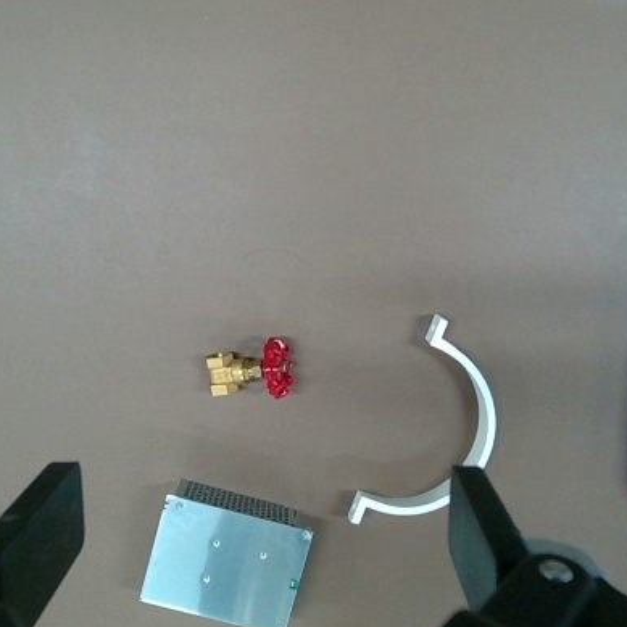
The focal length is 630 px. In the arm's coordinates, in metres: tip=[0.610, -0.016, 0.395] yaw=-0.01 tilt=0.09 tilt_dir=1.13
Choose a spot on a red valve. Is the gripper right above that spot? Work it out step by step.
Red valve: at (276, 365)
Going straight down, the gripper lands at: (279, 327)
Gap right in the picture ≈ -0.003 m
Gap up in the picture ≈ -0.026 m
Picture right, in the arm's axes = (cos(yaw), sin(yaw)) = (cos(-0.01), sin(-0.01)) = (1.000, -0.010)
Picture up, in the arm's axes = (-sin(yaw), cos(yaw)) = (0.010, 1.000)
Move = gap right × picture right + gap up × picture up = -0.003 × (1.000, -0.010) + (-0.026) × (0.010, 1.000) = (-0.003, -0.026) m
New position = tip + move = (0.610, -0.016) + (-0.003, -0.026) = (0.607, -0.042) m
Distance to move = √((-0.003)² + (-0.026)²) = 0.026 m
Lined up (within 0.02 m)? 0.026 ≥ 0.02, so no
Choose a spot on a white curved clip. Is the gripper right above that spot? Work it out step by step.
White curved clip: at (434, 498)
Going straight down, the gripper lands at: (279, 327)
Gap right in the picture ≈ 0.134 m
Gap up in the picture ≈ -0.155 m
Picture right, in the arm's axes = (cos(yaw), sin(yaw)) = (cos(-0.01), sin(-0.01)) = (1.000, -0.010)
Picture up, in the arm's axes = (-sin(yaw), cos(yaw)) = (0.010, 1.000)
Move = gap right × picture right + gap up × picture up = 0.134 × (1.000, -0.010) + (-0.155) × (0.010, 1.000) = (0.132, -0.156) m
New position = tip + move = (0.610, -0.016) + (0.132, -0.156) = (0.742, -0.172) m
Distance to move = √(0.132² + (-0.156)²) = 0.204 m
Lined up (within 0.02 m)? 0.204 ≥ 0.02, so no
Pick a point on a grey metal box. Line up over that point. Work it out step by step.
Grey metal box: at (229, 550)
Going straight down, the gripper lands at: (279, 327)
Gap right in the picture ≈ -0.047 m
Gap up in the picture ≈ -0.185 m
Picture right, in the arm's axes = (cos(yaw), sin(yaw)) = (cos(-0.01), sin(-0.01)) = (1.000, -0.010)
Picture up, in the arm's axes = (-sin(yaw), cos(yaw)) = (0.010, 1.000)
Move = gap right × picture right + gap up × picture up = -0.047 × (1.000, -0.010) + (-0.185) × (0.010, 1.000) = (-0.049, -0.185) m
New position = tip + move = (0.610, -0.016) + (-0.049, -0.185) = (0.561, -0.201) m
Distance to move = √((-0.049)² + (-0.185)²) = 0.191 m
Lined up to begin with (within 0.02 m)? 0.191 ≥ 0.02, so no
